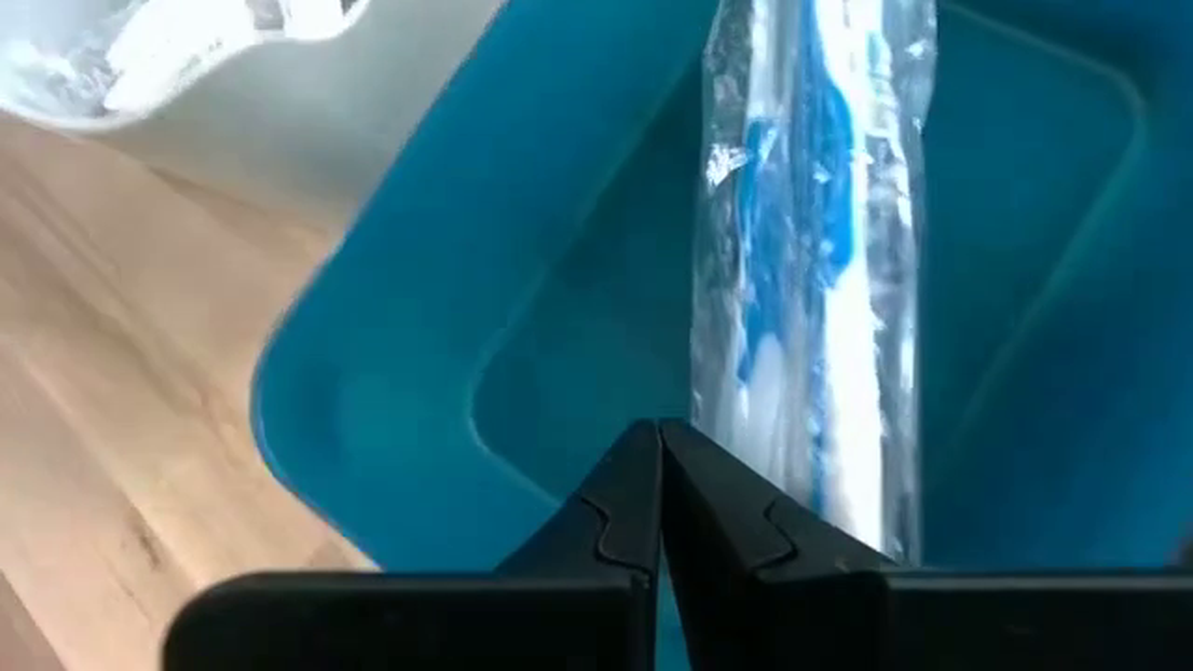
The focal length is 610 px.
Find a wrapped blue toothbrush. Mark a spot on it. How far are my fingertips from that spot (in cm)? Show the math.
Where the fingertips would meet: pixel (666, 438), depth ~ 10.9 cm
Wrapped blue toothbrush: pixel (819, 465), depth ~ 10.8 cm
Ahead = object depth - fingertip depth = 10.8 - 10.9 = -0.1 cm
Right of the fingertips ~ 2.7 cm
Down from the fingertips ~ 0.5 cm
Distance = sqrt(ahead**2 + right**2 + down**2) = sqrt((-0.1)**2 + 2.7**2 + 0.5**2) = 2.7 cm
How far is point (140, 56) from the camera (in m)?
0.179
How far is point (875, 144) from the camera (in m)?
0.114
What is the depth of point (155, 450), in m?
0.180
